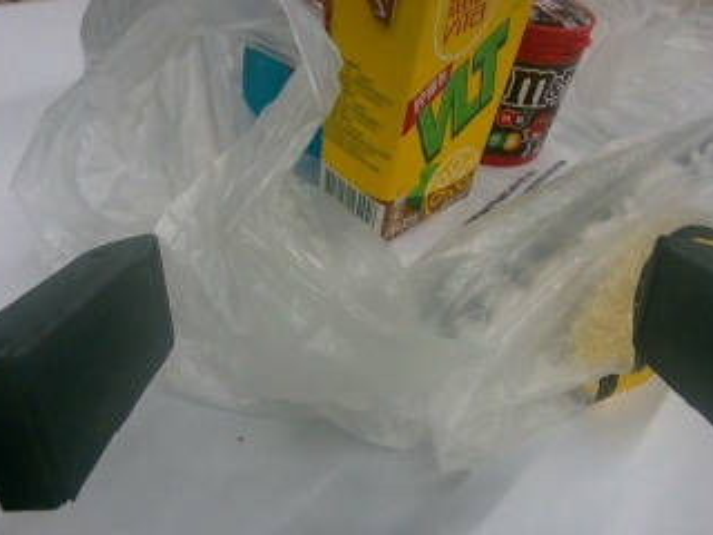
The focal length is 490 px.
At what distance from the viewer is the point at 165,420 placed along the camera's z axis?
5.86 inches

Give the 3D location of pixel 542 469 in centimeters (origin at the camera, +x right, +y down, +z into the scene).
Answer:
(5.8, 6.3, 14.8)

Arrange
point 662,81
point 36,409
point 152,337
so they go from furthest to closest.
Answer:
point 662,81 → point 152,337 → point 36,409

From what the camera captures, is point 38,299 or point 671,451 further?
point 671,451

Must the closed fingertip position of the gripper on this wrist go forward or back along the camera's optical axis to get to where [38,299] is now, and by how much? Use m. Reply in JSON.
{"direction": "back", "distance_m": 0.044}

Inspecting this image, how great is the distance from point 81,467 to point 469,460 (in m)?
0.106

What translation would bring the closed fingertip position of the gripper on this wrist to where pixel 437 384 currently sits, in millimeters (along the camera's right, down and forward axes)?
(11, 32, 30)

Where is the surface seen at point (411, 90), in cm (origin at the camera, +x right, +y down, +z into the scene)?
(1.8, -5.8, 15.9)

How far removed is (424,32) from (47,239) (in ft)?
0.500

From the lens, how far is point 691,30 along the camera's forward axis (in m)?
0.239

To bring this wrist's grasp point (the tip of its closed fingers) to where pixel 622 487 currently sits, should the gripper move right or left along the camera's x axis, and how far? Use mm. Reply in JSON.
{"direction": "right", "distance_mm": 69}

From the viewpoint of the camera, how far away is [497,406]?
143mm

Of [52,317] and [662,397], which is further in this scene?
[662,397]

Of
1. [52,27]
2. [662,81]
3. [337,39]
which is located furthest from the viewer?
[52,27]

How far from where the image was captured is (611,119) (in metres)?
0.270

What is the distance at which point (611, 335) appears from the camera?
153mm

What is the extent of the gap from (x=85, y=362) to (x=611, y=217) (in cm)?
16.7

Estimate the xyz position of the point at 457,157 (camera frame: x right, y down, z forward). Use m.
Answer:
(0.043, -0.047, 0.206)

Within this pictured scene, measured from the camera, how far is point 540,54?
0.702ft

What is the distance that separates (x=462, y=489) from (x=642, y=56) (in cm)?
24.0

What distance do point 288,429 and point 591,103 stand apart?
25.0 centimetres

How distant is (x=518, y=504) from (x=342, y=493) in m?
0.051

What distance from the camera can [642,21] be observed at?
0.254 metres

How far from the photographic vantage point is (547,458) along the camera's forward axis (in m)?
0.151

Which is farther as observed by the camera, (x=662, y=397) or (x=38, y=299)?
(x=662, y=397)

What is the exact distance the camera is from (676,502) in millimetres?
144

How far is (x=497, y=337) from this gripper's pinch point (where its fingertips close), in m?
0.048
